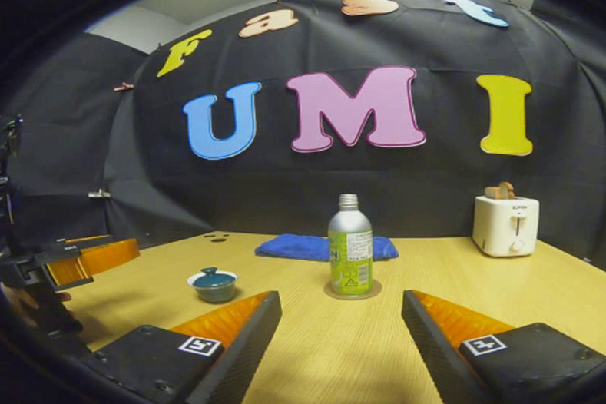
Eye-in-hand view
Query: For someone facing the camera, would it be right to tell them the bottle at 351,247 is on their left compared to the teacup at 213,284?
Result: Yes
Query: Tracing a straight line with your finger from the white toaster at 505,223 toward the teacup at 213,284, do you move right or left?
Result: Left
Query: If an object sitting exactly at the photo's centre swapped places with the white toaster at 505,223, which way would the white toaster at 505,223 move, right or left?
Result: Left
